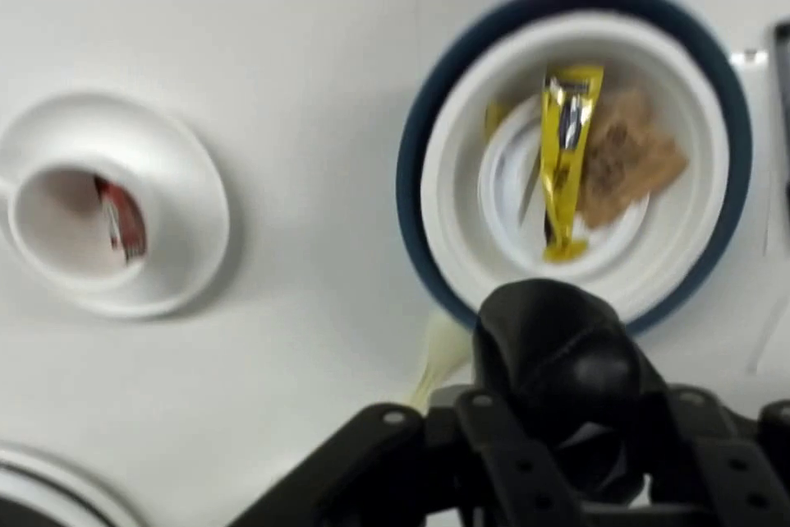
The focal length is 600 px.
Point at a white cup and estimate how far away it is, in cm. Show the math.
Position in the image: (52, 223)
Edges: (62, 158), (107, 290)
Size in the image = sqrt((107 - 62)^2 + (290 - 158)^2) = 139 px
Real size: about 6.4 cm
Distance = focal length * real size / size in the image = 600 * 6.4 / 139 = 27.6 cm
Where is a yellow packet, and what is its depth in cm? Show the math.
Position in the image: (560, 181)
Edges: (554, 262), (574, 65)
Size in the image = sqrt((574 - 554)^2 + (262 - 65)^2) = 198 px
Real size: about 9.9 cm
Distance = focal length * real size / size in the image = 600 * 9.9 / 198 = 30.0 cm
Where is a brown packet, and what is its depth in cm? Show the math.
Position in the image: (628, 161)
Edges: (593, 122), (641, 199)
Size in the image = sqrt((641 - 593)^2 + (199 - 122)^2) = 91 px
Real size: about 4.8 cm
Distance = focal length * real size / size in the image = 600 * 4.8 / 91 = 31.6 cm
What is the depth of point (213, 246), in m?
0.328
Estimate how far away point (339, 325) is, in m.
0.362
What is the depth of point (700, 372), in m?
0.414
